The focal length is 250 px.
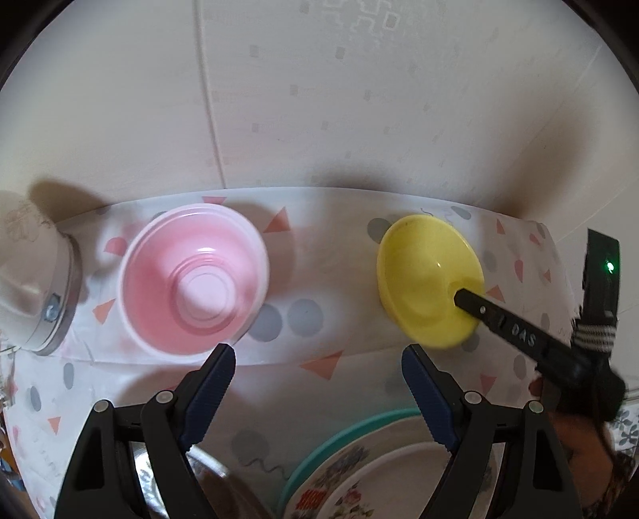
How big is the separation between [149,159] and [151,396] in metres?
0.214

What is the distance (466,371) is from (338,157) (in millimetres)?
251

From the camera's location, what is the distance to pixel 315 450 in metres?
0.156

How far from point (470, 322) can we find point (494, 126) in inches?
8.64

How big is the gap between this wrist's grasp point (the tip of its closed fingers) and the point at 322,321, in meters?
0.069

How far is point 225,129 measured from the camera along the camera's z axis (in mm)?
172

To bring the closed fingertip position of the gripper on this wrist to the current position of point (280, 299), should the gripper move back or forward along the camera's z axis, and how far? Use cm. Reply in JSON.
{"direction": "forward", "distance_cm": 7.0}

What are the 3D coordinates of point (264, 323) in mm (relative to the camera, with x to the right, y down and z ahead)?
(-41, 37, 192)

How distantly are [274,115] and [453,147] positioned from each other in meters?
0.197

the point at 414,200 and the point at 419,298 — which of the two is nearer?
the point at 419,298

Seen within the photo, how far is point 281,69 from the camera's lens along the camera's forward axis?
0.429 ft

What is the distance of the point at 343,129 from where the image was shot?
0.194 metres

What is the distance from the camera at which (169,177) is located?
0.204 metres

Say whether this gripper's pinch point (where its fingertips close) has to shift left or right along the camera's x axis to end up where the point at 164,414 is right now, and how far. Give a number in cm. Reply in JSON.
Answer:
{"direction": "left", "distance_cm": 4.8}

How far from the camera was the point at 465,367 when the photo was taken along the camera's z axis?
19.9 cm

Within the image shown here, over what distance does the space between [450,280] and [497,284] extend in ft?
0.317

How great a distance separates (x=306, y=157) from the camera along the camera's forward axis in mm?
221

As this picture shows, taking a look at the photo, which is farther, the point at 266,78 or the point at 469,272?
the point at 469,272

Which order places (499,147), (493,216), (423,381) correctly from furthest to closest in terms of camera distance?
1. (493,216)
2. (499,147)
3. (423,381)

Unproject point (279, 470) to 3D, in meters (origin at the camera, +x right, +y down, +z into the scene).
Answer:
(-0.029, 0.151, 0.148)

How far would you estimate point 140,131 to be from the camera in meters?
0.142

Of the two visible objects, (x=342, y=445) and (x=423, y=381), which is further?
(x=342, y=445)

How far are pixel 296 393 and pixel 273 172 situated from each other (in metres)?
0.207

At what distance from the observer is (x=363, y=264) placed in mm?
224

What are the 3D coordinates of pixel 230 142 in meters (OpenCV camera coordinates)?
(-0.078, -0.122, 0.187)

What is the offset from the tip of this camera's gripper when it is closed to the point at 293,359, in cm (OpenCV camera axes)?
(-1.8, 2.8, 5.4)

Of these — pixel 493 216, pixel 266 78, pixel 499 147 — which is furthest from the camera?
pixel 493 216
